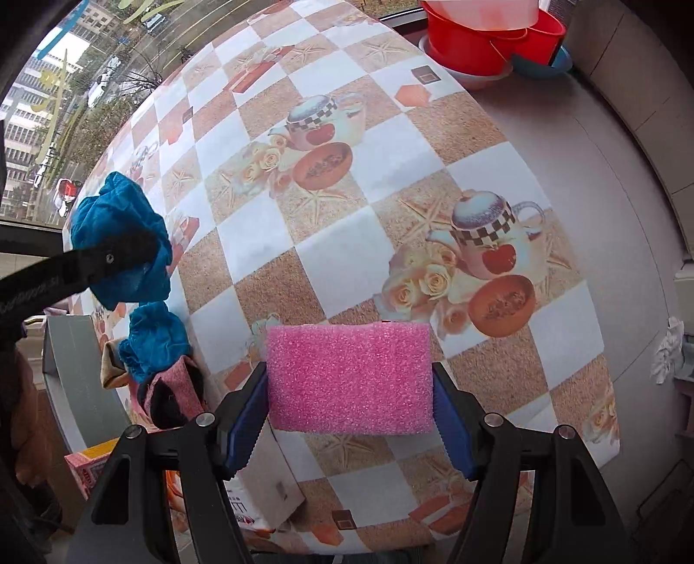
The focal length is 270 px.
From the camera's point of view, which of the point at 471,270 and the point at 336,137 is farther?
the point at 336,137

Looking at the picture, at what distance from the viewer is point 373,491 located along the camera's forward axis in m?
0.183

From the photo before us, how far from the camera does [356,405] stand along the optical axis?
0.099m

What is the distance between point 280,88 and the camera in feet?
0.696

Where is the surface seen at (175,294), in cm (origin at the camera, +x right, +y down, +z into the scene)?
(-18.3, -0.2, 23.9)

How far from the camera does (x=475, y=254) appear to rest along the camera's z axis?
0.560 feet

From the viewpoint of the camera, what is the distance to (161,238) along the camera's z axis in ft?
0.433

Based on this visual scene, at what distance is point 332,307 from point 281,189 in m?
0.109

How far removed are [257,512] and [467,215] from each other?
268 mm

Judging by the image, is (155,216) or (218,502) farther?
(155,216)

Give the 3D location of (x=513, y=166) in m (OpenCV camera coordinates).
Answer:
(0.126, -0.100, 0.160)

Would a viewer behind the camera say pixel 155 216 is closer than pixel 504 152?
Yes

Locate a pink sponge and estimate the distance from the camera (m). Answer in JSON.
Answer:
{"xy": [349, 378], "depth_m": 0.101}

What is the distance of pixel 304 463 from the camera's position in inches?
7.89

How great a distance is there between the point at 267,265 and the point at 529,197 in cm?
21.4

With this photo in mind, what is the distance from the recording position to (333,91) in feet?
0.648

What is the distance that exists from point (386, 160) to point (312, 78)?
13.5 centimetres

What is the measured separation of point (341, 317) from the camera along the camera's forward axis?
0.194 meters
